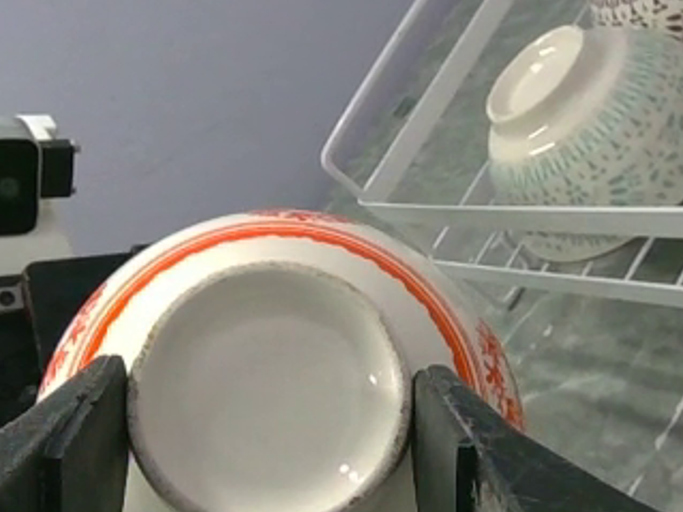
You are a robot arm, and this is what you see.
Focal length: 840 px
Query: Now determine: the point at x=31, y=73 or the point at x=37, y=151, which is farther from the camera?
Result: The point at x=31, y=73
Query: Now determine: the point at x=31, y=249 or the point at x=452, y=403, which is farther from the camera?
Result: The point at x=31, y=249
Query: Looking at this photo, what's the depth of the point at x=52, y=249?
Result: 320 mm
Query: Tell me if the point at x=61, y=279 is beyond 200 mm from the camera. Return a boolean.
Result: True
Query: Give me the depth of the point at x=18, y=138.
Result: 305 mm
